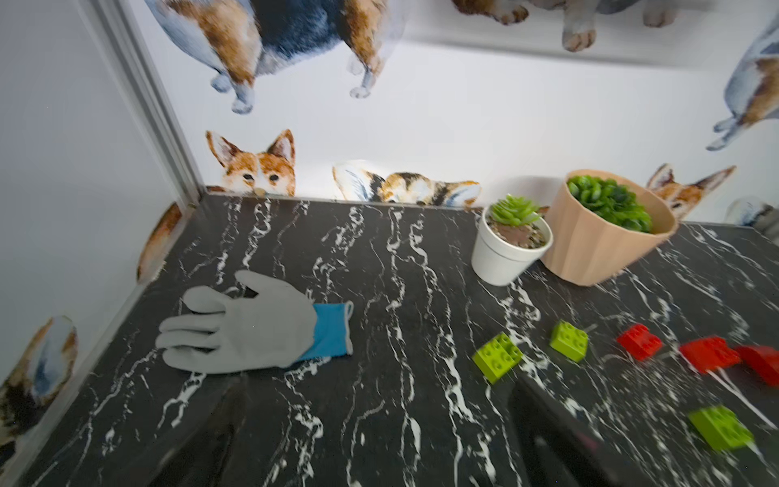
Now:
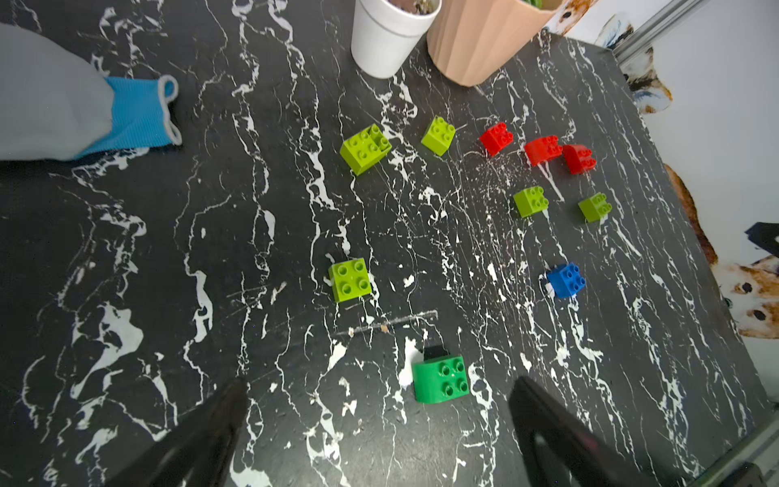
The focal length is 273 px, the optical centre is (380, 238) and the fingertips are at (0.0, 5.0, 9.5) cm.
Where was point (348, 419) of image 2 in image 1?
out of view
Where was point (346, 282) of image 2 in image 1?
out of view
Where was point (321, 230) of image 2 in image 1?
[462, 445]
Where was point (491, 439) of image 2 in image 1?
out of view
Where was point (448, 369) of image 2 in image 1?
out of view
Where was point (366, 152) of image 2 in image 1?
[500, 362]
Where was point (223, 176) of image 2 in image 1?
[379, 381]
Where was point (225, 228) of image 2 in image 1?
[379, 436]
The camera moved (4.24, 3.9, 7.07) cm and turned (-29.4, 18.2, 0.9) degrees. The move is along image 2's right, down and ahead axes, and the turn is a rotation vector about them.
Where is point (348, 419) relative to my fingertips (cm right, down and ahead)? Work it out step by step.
Same point in image 1: out of view, so can't triangulate
Estimated depth: about 23.2 cm
Right of the camera: about -2.7 cm
Down from the camera: about 14.4 cm
From the fingertips = (right, down, depth) - fingertips = (-2.7, 14.4, 23.2) - (0.0, 5.0, 9.5) = (-2.7, 9.4, 13.7) cm
If I closed now, would that point be between the fingertips? no
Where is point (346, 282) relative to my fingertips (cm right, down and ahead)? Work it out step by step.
Same point in image 1: out of view, so can't triangulate
Estimated depth: about 24.4 cm
Right of the camera: about -3.1 cm
Down from the camera: about 3.7 cm
From the fingertips = (right, down, depth) - fingertips = (-3.1, 3.7, 24.4) - (0.0, 5.0, 9.5) = (-3.1, -1.3, 14.9) cm
If I closed now, would that point be between the fingertips? no
